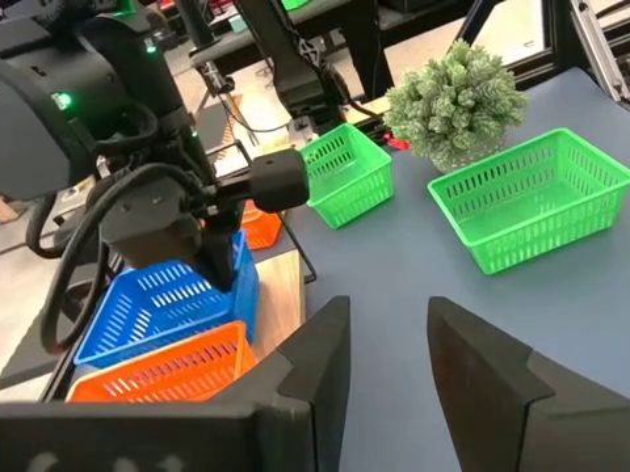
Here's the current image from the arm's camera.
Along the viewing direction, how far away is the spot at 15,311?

Approximately 268.0 cm

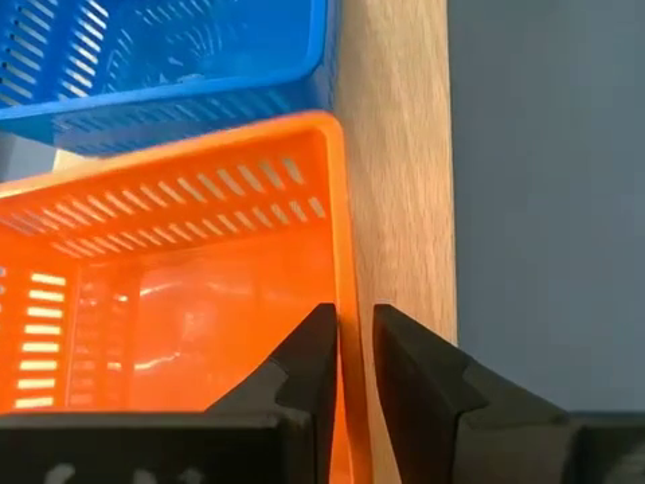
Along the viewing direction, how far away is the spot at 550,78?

Approximately 20.1 cm

